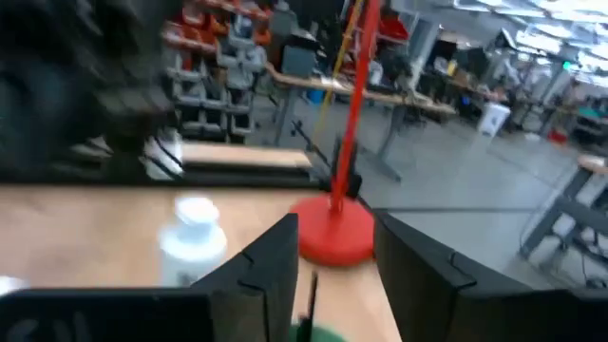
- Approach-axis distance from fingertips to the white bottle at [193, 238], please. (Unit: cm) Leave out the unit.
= 9.2
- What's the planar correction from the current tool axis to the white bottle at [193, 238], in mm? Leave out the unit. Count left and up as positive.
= 91, -66
